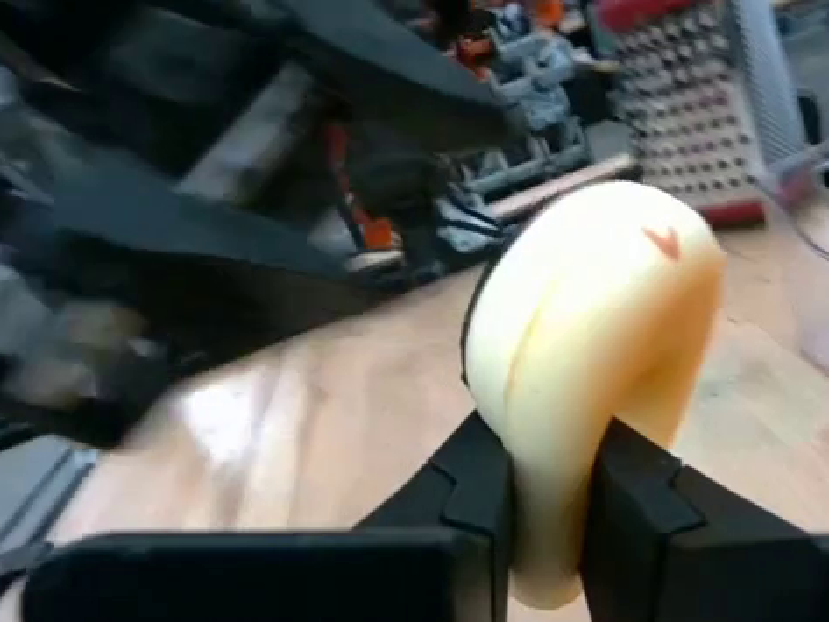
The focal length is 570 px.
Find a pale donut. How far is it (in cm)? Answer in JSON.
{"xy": [589, 321], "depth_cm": 7.9}
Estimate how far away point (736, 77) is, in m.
0.427
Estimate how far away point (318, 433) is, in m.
0.446
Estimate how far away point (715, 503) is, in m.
0.064
